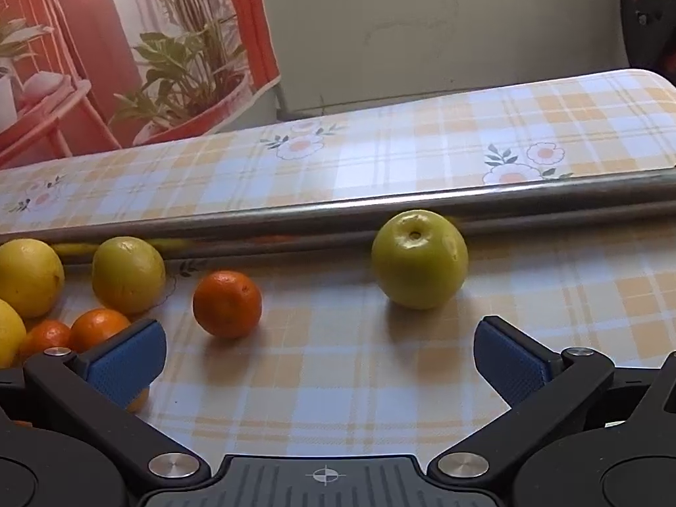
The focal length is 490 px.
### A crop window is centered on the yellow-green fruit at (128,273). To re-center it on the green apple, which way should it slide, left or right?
Right.

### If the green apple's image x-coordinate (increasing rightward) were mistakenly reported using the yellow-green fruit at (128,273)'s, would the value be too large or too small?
Too small.

